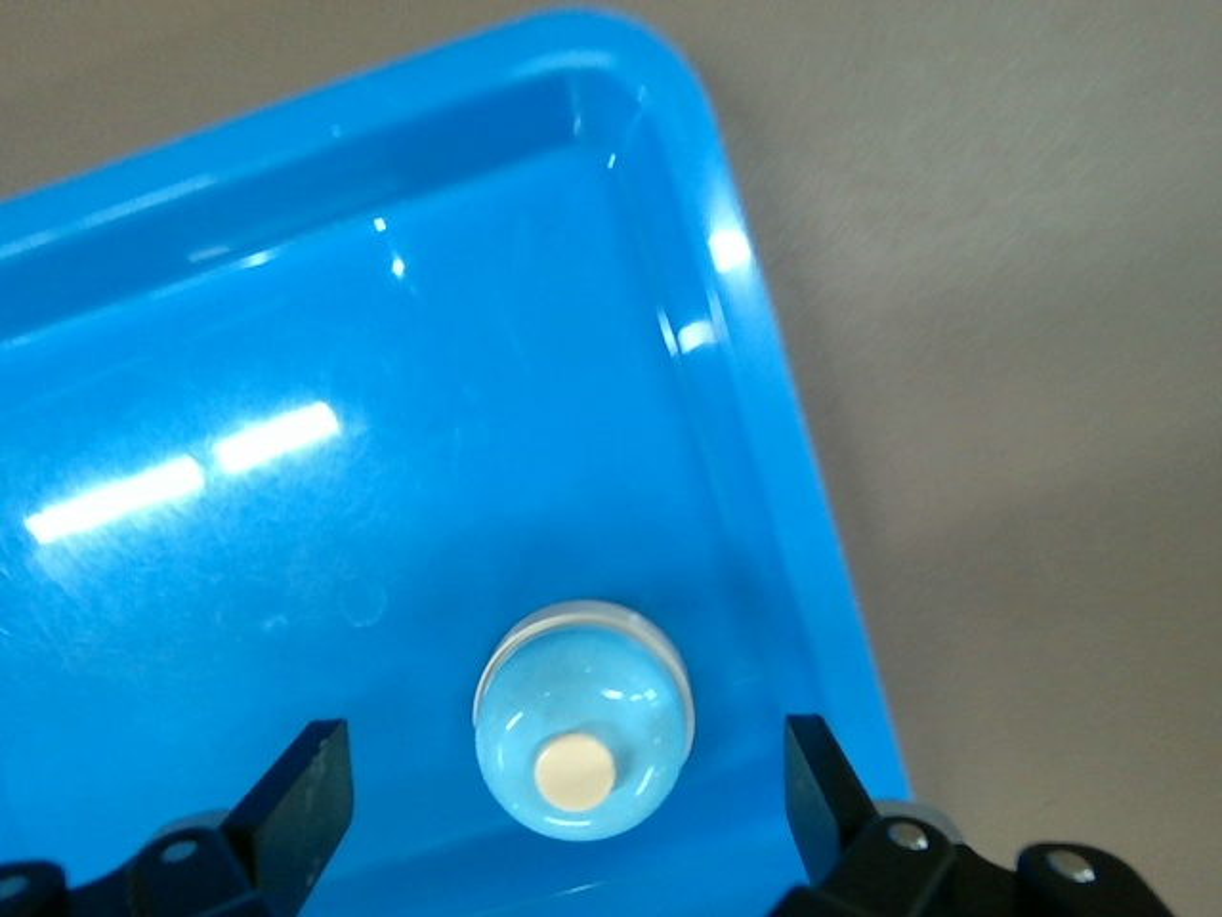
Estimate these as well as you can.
Before I do anything, I need to know how wide the light-blue bell at (583, 723) is.
A: 6.0 cm B: 3.1 cm C: 11.6 cm
A
